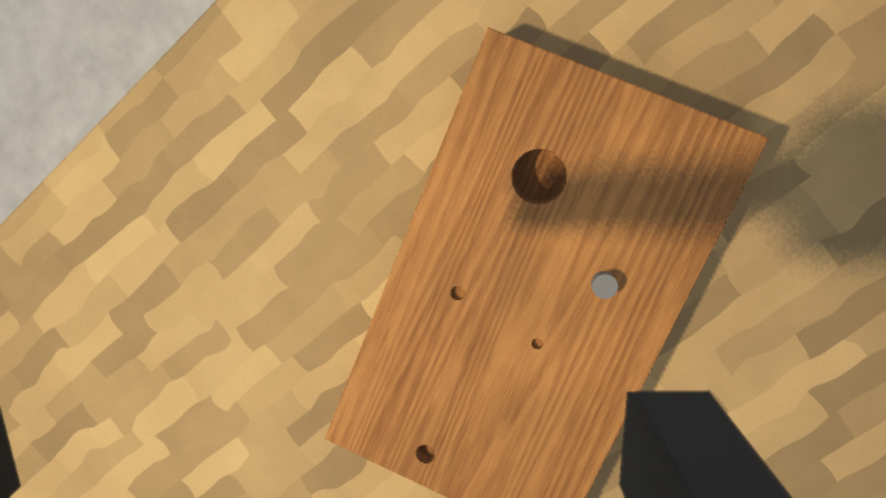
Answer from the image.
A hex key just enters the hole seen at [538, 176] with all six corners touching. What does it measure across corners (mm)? 23 millimeters
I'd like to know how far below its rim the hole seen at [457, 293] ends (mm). 4 millimeters
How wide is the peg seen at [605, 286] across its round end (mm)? 10 millimeters
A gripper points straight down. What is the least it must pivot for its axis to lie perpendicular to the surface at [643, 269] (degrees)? 0°
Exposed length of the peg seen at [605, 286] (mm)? 7 millimeters
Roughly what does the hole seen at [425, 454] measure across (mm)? 9 millimeters
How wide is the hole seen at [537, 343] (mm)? 5 millimeters
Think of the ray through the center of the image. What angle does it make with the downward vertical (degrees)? 13°
